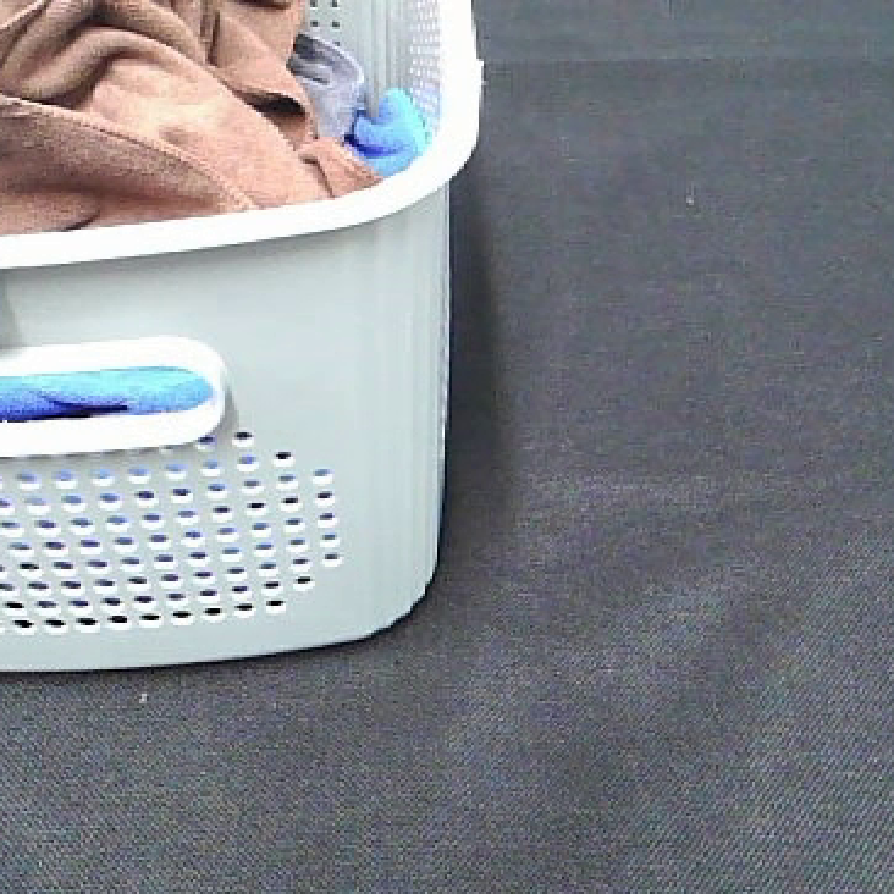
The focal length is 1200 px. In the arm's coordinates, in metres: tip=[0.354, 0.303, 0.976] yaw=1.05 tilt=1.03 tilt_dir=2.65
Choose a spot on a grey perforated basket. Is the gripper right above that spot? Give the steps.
Grey perforated basket: pixel (86, 528)
Going straight down, the gripper lands: below the picture
Offset right in the picture ≈ -0.111 m
Offset up in the picture ≈ 0.173 m
Picture right, in the arm's axes = (cos(yaw), sin(yaw)) = (cos(1.05), sin(1.05)) = (0.498, 0.867)
Picture up, in the arm's axes = (-sin(yaw), cos(yaw)) = (-0.867, 0.498)
Move = offset right × picture right + offset up × picture up = -0.111 × (0.498, 0.867) + 0.173 × (-0.867, 0.498) = (-0.205, -0.010) m
Target = tip + move = (0.354, 0.303) + (-0.205, -0.010) = (0.149, 0.293) m
Distance to move = √((-0.205)² + (-0.010)²) = 0.205 m
Lined up (within 0.02 m)? 0.205 ≥ 0.02, so no
